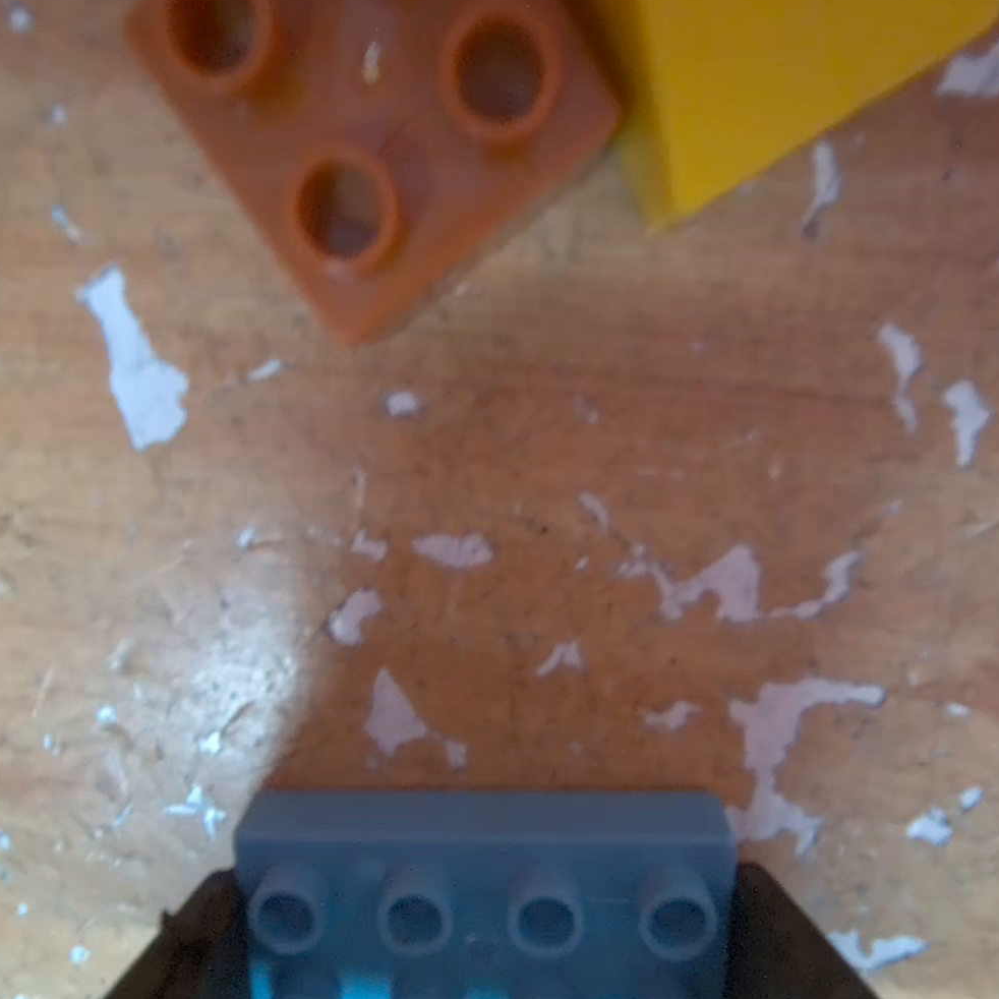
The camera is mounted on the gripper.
[request] How do I reposition the tool tip sideways and up or down so it's aimed at the light blue brick seen at (482, 835)?
[reply] left 0.0 in and up 0.7 in
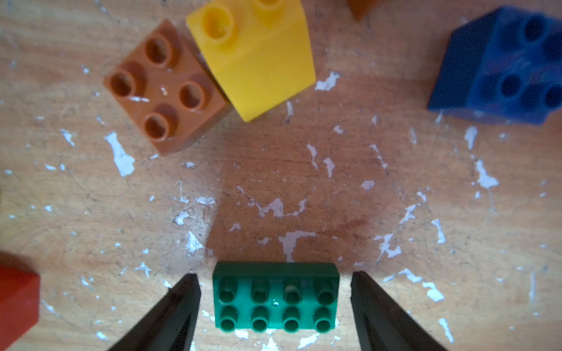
[request] How do I reposition the tool tip sideways and up or down so it's aimed at the dark green flat brick?
[reply] right 0.0 in and down 0.4 in
